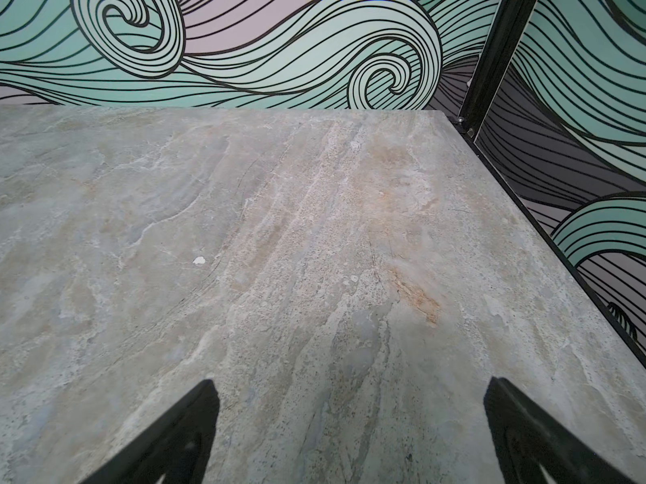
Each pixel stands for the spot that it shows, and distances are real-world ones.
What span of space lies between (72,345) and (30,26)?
37.9 centimetres

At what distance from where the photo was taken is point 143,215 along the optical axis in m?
0.258

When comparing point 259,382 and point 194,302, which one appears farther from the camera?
point 194,302

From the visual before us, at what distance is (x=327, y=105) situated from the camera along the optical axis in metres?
0.424

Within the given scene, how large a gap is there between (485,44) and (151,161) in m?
0.464

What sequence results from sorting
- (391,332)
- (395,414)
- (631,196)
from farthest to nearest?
(631,196)
(391,332)
(395,414)

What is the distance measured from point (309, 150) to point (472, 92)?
0.290 m

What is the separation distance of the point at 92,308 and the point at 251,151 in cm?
20.1

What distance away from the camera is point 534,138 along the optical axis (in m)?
0.329

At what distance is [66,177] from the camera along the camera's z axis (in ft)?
0.944

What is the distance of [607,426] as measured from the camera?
0.150 m

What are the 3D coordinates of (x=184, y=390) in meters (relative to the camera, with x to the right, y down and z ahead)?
(-0.079, 0.081, 0.169)

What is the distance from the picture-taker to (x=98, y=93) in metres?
0.395

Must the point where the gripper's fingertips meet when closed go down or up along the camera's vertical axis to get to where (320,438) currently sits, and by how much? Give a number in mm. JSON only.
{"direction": "down", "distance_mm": 52}

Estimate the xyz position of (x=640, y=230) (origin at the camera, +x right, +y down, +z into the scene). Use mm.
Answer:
(295, -10, 222)

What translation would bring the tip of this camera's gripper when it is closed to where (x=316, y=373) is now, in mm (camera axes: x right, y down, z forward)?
(-12, 28, 79)

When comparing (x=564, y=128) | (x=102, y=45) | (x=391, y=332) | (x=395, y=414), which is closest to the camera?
(x=395, y=414)

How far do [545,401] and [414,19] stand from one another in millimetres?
427

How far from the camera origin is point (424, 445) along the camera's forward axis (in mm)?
148

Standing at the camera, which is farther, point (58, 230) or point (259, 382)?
point (58, 230)

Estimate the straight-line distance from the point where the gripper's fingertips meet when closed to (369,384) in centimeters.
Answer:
8.4

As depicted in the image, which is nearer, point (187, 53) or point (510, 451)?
point (510, 451)

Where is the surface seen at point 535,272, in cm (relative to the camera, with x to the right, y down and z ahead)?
(18.8, 2.5, 22.2)

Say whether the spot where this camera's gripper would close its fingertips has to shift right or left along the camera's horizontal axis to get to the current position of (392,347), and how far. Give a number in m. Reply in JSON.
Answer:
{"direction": "right", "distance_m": 0.039}

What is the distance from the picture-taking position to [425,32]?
36.5 centimetres

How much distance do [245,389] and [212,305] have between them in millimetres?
62

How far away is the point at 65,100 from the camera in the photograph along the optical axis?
1.303 ft
